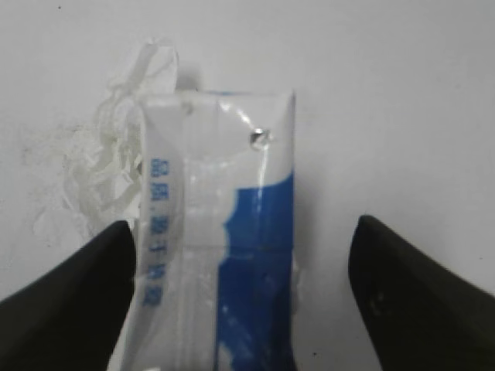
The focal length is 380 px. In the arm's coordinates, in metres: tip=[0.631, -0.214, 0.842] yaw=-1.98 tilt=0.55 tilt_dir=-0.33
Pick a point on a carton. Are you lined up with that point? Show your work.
Carton: pixel (220, 240)
Going straight down, the gripper lands at: (245, 251)
Offset right in the image ≈ -0.004 m
Offset up in the image ≈ 0.006 m
Image right, in the arm's axes = (cos(yaw), sin(yaw)) = (cos(-1.98), sin(-1.98)) = (-0.398, -0.917)
Image up, in the arm's axes = (-sin(yaw), cos(yaw)) = (0.917, -0.398)
Move = offset right × image right + offset up × image up = -0.004 × (-0.398, -0.917) + 0.006 × (0.917, -0.398) = (0.007, 0.001) m
New position = tip + move = (0.631, -0.214) + (0.007, 0.001) = (0.638, -0.213) m
Length of the move = √(0.007² + 0.001²) = 0.007 m
Lined up (within 0.02 m)? 0.007 < 0.02, so yes
